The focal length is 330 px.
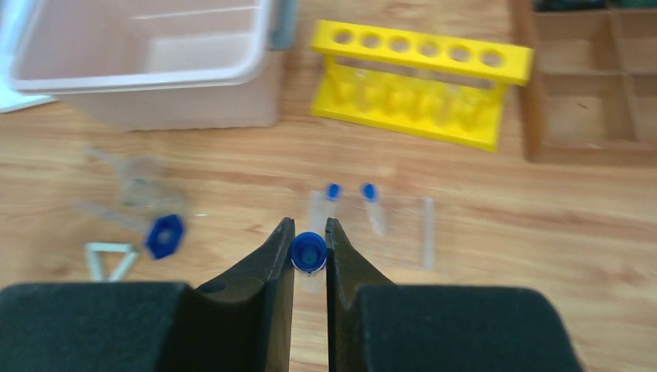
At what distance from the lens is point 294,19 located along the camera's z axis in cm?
33.7

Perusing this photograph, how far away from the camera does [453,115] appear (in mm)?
403

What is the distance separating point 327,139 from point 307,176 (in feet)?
0.183

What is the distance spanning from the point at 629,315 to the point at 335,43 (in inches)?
16.00

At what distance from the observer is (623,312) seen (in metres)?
0.326

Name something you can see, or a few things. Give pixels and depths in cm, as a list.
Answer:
- blue cap [308, 251]: 11.5 cm

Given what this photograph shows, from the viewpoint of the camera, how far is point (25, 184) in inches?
18.97

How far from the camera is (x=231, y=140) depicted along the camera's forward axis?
1.491ft

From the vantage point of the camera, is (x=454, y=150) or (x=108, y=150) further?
(x=108, y=150)

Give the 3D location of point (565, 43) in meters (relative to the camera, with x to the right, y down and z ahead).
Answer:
(0.308, -0.180, 0.422)

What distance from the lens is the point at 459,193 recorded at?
387 millimetres

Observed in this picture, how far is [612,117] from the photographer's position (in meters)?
0.370

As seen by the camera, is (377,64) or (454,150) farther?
(377,64)

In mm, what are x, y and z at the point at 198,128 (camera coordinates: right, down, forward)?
(-178, -78, 468)

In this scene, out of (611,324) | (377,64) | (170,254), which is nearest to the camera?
(611,324)

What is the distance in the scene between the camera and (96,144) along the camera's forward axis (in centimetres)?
48.7

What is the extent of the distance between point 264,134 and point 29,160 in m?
0.367

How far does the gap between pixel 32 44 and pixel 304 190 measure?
0.349m
